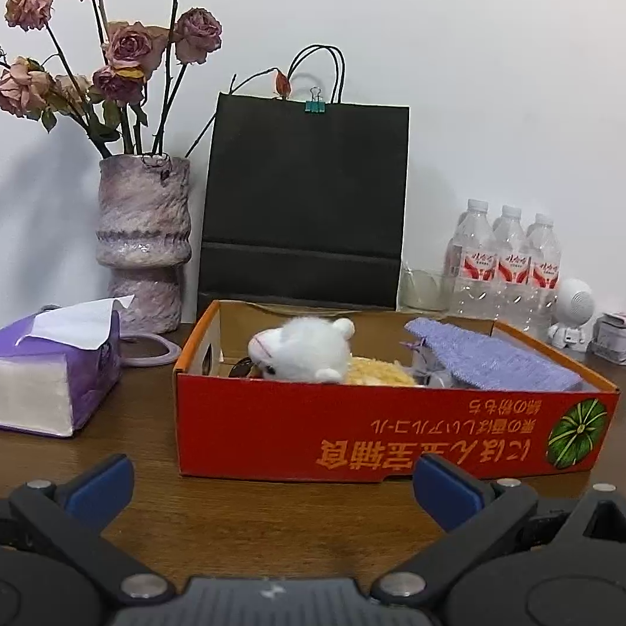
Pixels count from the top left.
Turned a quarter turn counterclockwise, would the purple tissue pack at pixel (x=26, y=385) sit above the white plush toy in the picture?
No

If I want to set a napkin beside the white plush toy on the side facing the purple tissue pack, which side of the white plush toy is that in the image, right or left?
Left

